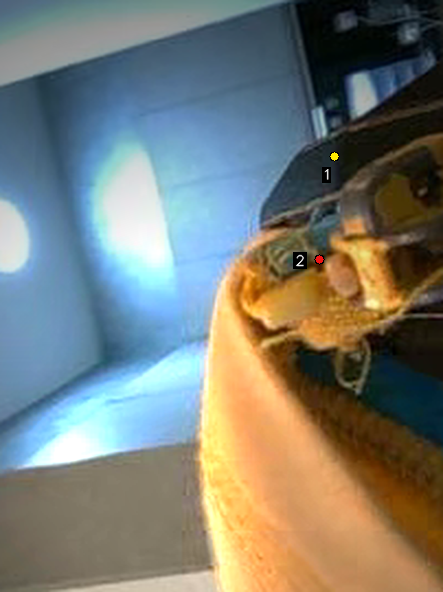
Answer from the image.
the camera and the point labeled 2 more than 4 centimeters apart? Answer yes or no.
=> Yes
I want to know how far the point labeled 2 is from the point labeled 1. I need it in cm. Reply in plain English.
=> ~1.3 centimeters
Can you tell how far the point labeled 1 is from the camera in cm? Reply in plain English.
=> The point labeled 1 sits about 8.6 centimeters away.
